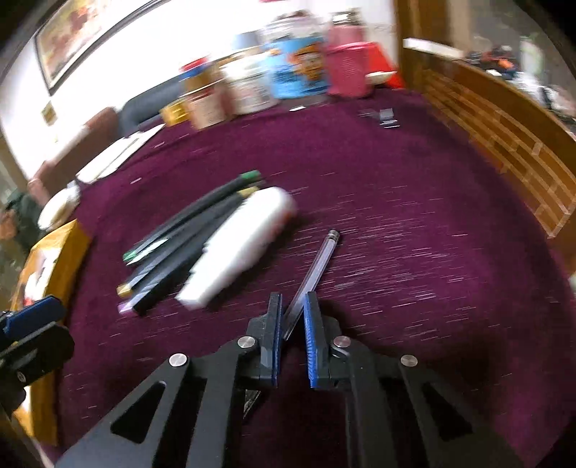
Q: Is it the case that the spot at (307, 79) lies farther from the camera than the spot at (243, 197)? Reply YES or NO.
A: YES
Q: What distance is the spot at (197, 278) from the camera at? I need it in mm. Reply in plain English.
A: The camera sees the spot at (197, 278) at a depth of 136 mm.
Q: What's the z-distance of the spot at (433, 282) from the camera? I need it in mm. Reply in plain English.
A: From the look of it, the spot at (433, 282) is 123 mm from the camera.
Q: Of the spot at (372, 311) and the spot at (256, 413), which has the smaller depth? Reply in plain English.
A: Between the spot at (372, 311) and the spot at (256, 413), the lens is nearest to the spot at (256, 413).
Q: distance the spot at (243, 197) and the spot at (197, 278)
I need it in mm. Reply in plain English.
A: Straight-line distance, the spot at (243, 197) to the spot at (197, 278): 81 mm.
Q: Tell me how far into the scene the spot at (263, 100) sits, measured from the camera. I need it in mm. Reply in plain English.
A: From the look of it, the spot at (263, 100) is 336 mm from the camera.
